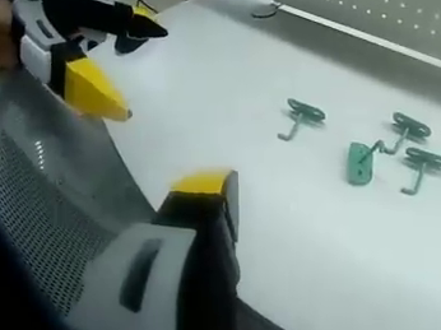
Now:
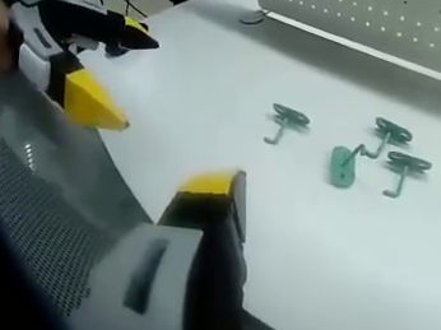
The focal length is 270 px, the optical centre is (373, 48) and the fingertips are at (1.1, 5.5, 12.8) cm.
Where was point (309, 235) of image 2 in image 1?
[324, 234]
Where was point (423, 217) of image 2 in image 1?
out of view
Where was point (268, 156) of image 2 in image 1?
[282, 152]
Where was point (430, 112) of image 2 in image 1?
out of view
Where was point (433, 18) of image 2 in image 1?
out of view
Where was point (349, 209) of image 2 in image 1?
[366, 207]
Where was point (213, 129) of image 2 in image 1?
[225, 125]
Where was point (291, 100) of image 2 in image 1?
[306, 95]
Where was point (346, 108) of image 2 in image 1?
[362, 103]
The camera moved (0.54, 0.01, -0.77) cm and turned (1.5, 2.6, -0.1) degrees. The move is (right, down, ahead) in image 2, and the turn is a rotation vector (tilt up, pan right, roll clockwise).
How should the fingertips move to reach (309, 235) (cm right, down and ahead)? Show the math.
In image 1: (324, 234)
Lens distortion: too large to triangulate
Depth ≈ 17.5 cm
Right of the camera ≈ -5.2 cm
Down from the camera ≈ 15.0 cm
From the fingertips = (right, down, depth) − fingertips = (-5.2, 15.0, 17.5) − (1.1, 5.5, 12.8) = (-6.3, 9.5, 4.7) cm
Would the fingertips close on that exact spot? no
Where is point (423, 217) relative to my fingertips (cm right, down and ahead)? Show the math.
In image 1: out of view, so can't triangulate
Depth ≈ 20.3 cm
Right of the camera ≈ 4.5 cm
Down from the camera ≈ 15.0 cm
From the fingertips = (right, down, depth) − fingertips = (4.5, 15.0, 20.3) − (1.1, 5.5, 12.8) = (3.4, 9.5, 7.5) cm
Would the fingertips close on that exact spot? no
